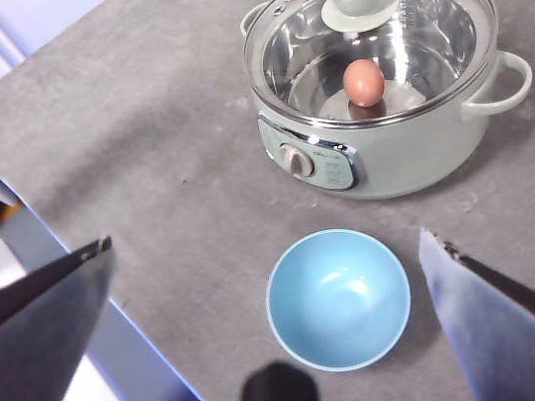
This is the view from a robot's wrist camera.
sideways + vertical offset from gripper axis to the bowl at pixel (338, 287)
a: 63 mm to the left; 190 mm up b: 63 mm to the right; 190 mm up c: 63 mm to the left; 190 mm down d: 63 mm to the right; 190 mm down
d
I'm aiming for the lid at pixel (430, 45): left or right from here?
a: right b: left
a
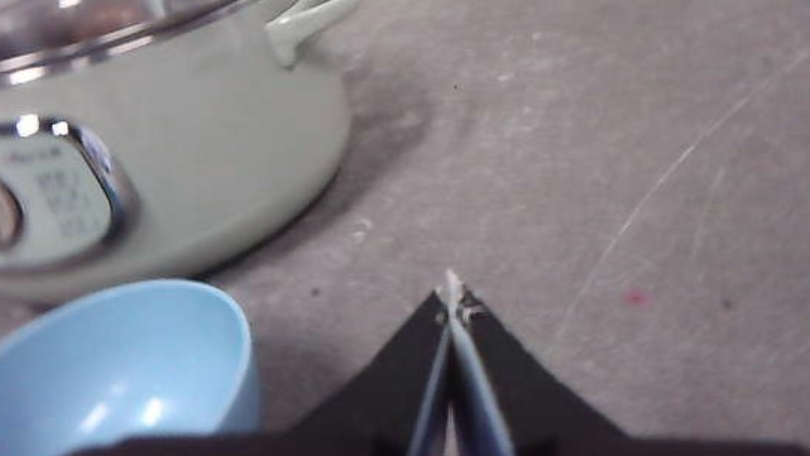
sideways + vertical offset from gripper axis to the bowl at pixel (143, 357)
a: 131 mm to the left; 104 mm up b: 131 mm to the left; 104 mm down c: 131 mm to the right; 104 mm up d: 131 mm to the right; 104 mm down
b
